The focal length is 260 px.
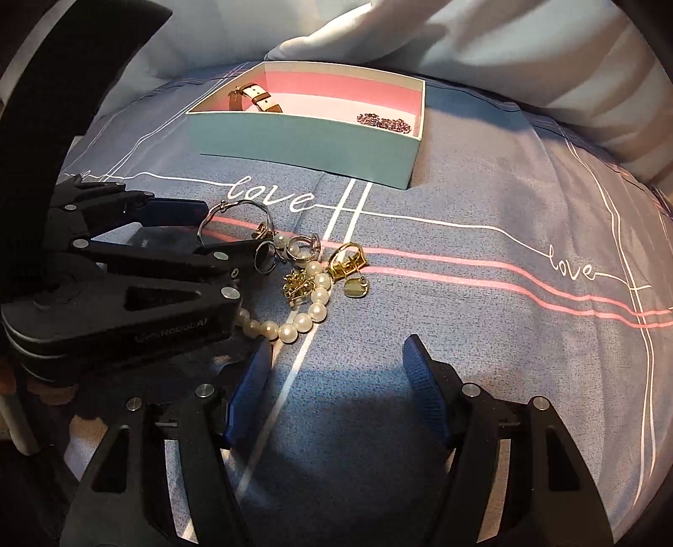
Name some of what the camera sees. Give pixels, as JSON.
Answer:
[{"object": "pearl strand", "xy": [318, 313]}]

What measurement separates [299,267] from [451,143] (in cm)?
19.7

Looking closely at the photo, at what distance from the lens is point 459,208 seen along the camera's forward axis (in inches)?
6.67

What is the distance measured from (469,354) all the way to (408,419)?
0.045 meters

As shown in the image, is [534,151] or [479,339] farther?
[534,151]

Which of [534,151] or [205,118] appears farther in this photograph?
[534,151]

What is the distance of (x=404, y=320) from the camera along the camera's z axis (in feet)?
0.421

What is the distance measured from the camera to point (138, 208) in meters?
0.115

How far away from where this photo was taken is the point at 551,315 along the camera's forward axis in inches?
4.90

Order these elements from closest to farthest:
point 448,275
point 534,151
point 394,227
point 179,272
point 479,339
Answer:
point 179,272, point 479,339, point 448,275, point 394,227, point 534,151

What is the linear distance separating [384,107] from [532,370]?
0.295 m

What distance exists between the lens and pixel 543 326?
0.120 m

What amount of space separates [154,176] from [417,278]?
0.245 m

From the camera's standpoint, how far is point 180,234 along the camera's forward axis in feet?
0.510

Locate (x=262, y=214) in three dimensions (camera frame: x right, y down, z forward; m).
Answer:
(-0.049, -0.038, 0.166)

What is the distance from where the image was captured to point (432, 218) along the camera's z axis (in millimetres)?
165

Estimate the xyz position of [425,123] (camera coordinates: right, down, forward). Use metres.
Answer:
(0.098, -0.162, 0.237)

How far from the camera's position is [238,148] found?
19.1cm
